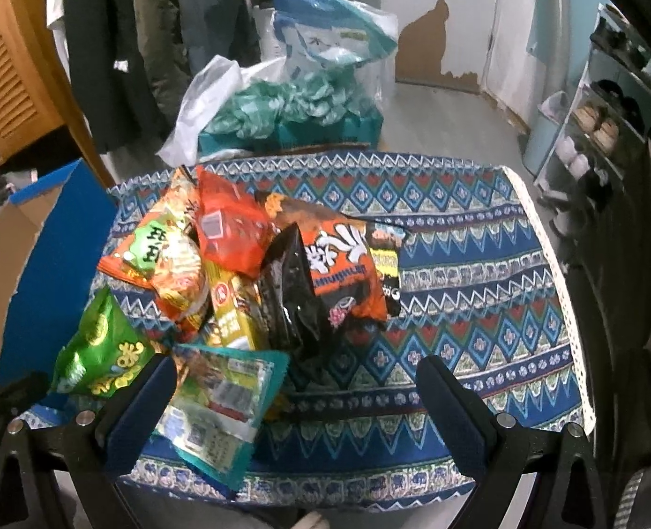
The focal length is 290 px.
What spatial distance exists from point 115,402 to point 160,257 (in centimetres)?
21.0

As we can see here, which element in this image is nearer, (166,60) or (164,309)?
(164,309)

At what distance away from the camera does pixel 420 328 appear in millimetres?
281

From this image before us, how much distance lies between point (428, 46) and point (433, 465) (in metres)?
1.774

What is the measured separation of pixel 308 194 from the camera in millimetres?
366

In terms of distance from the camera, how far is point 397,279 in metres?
0.281

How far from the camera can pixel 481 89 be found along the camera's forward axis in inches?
54.68

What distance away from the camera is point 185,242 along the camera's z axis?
24.8cm

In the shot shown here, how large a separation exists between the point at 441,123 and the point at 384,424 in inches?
52.11

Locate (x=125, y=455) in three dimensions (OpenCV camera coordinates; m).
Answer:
(-0.056, 0.054, 0.054)

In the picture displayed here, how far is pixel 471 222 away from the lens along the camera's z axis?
1.125 feet

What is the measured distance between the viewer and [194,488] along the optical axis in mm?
168

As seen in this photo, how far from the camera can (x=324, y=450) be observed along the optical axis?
20.0 cm

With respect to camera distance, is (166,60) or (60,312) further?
(166,60)

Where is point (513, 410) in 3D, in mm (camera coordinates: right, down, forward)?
(193, 140, 216)

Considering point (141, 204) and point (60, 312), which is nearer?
point (60, 312)

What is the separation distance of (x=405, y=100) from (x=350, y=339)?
4.615 ft

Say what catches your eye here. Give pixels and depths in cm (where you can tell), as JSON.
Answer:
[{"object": "green bag", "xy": [98, 353], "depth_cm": 14.3}, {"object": "empty blue cardboard box", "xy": [51, 255], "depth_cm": 21.2}, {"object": "shoe rack", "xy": [609, 119]}, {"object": "teal-edged packet", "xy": [220, 405], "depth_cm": 16.3}, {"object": "green label", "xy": [154, 250], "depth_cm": 25.7}]
